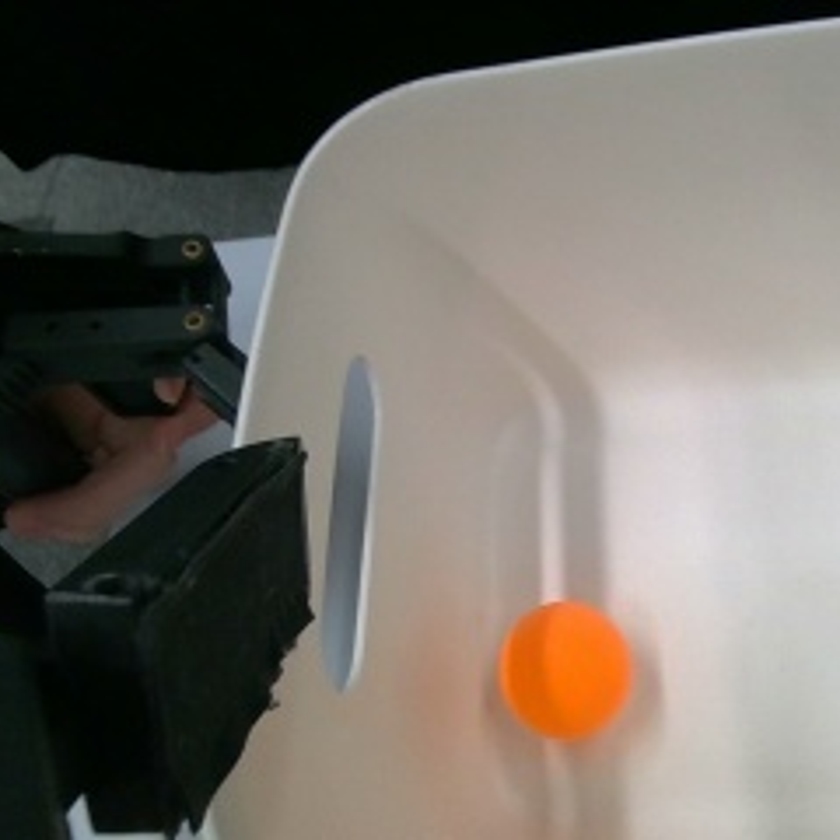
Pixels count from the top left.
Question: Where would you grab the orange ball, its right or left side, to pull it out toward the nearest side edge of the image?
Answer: Right.

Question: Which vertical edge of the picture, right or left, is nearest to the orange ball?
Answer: Right.

